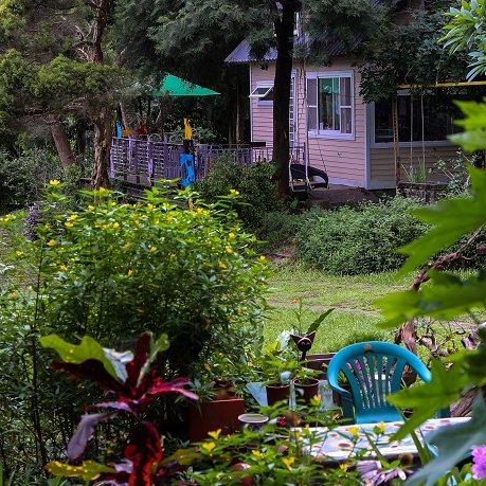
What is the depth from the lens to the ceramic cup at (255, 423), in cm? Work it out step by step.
Opposite edges: (238, 417), (267, 422)
Actual size across the view ≈ 13.3 cm
Apparent size = √((267 - 238)² + (422 - 417)²) = 29 px
Focal length ≈ 850 px
Depth = focal length · actual size / apparent size = 850 · 13.3 / 29 = 389.8 cm
